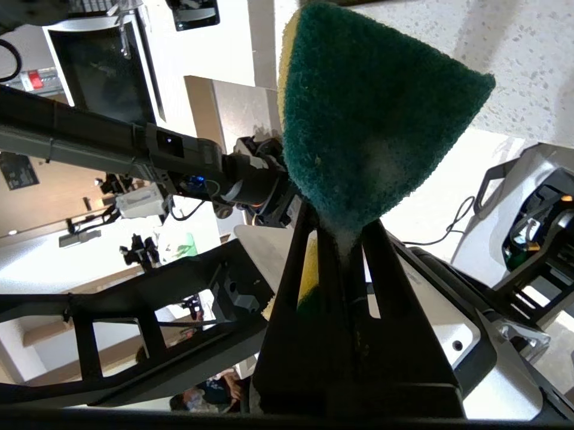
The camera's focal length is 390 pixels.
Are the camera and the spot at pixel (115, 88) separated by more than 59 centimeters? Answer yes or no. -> yes
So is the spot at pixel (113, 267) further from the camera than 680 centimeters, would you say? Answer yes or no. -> no
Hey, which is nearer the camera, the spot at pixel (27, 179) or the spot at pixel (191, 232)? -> the spot at pixel (191, 232)
